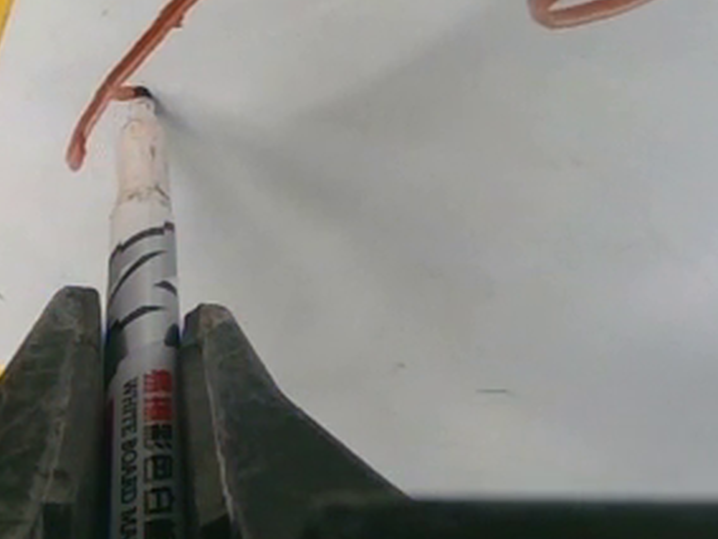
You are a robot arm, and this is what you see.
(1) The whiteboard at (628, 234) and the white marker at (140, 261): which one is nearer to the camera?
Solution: The white marker.
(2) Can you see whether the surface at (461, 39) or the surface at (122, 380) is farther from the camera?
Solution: The surface at (461, 39).
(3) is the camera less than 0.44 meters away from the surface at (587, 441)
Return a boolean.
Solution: True
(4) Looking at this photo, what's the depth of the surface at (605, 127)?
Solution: 0.156 meters.
